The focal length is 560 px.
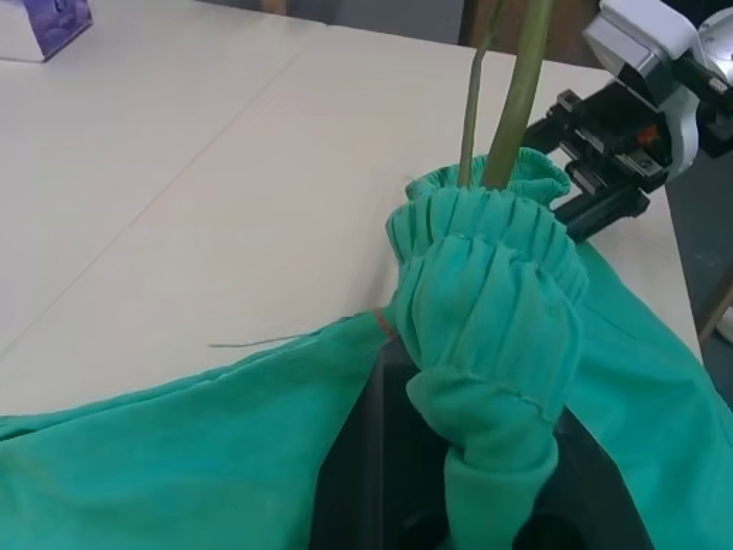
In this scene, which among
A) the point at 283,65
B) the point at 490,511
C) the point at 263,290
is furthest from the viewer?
the point at 283,65

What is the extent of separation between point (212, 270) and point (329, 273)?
7.1 cm

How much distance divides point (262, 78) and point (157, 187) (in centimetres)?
18.9

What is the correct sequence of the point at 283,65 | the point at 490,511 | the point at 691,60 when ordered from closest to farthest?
the point at 490,511 → the point at 691,60 → the point at 283,65

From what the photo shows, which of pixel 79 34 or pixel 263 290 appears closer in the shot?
pixel 263 290

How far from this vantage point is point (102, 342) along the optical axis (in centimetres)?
30.5

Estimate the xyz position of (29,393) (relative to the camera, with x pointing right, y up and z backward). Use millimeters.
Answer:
(-166, -59, -280)

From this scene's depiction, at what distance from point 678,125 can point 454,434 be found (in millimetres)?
251

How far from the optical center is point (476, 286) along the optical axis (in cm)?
6.2

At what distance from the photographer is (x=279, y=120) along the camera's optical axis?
0.486 meters

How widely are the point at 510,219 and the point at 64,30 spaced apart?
0.616 meters

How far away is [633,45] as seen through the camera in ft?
0.743

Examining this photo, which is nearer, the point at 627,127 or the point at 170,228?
the point at 627,127

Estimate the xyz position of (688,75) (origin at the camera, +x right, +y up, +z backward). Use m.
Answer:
(0.131, 0.082, -0.221)

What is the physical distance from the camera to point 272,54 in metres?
0.583

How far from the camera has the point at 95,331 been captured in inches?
12.21

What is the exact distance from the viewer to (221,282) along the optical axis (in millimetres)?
343

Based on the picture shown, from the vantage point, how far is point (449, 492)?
0.185 feet

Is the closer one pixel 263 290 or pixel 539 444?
pixel 539 444

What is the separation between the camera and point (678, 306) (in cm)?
33.3

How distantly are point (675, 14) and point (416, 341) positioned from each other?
0.227 metres

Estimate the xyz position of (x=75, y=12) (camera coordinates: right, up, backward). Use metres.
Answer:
(-0.283, 0.257, -0.566)

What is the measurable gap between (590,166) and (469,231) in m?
0.241
